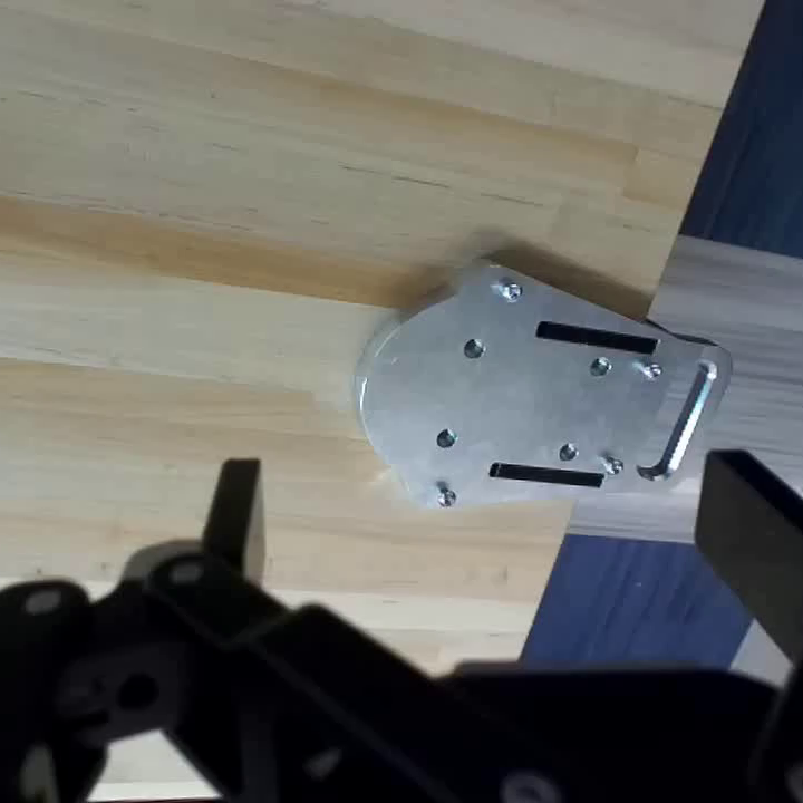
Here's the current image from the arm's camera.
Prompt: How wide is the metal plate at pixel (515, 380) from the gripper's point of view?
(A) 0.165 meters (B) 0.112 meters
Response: (A)

